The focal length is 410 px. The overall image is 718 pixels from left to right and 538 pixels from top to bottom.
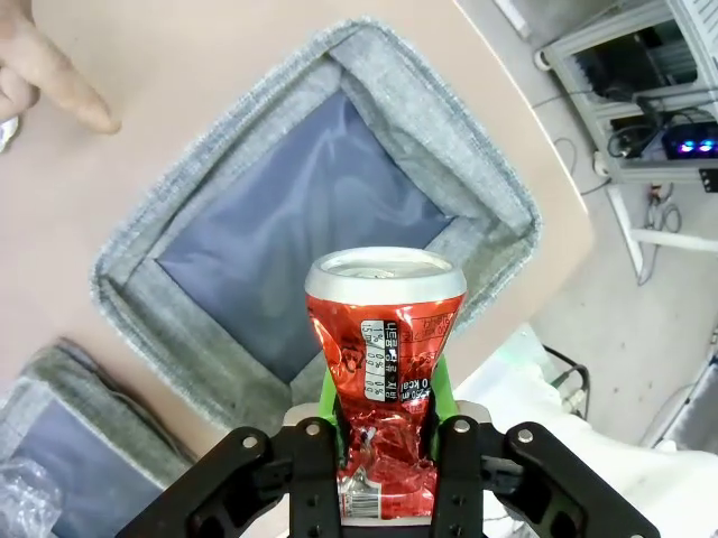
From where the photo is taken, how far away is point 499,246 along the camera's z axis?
0.33 m

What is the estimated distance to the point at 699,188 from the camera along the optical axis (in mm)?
1752

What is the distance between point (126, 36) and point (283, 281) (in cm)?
26.4

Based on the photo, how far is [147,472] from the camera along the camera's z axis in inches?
10.22

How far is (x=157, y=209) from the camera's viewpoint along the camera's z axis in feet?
0.82

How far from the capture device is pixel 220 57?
295 mm

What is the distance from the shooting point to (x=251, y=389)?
13.35 inches

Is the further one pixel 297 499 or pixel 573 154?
pixel 573 154

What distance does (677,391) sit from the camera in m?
1.95

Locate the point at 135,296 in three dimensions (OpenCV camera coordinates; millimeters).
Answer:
(-187, 18, 297)

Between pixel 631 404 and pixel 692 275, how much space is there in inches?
33.27

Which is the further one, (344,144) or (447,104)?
(344,144)

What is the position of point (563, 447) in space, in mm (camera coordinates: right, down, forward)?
(53, 46, 93)

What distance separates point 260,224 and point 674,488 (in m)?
0.46

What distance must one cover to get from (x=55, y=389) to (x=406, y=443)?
271mm

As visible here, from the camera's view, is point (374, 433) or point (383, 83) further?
point (383, 83)

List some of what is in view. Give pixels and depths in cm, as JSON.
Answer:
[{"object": "can", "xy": [385, 336], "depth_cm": 10.7}]

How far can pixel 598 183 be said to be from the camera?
1478 millimetres
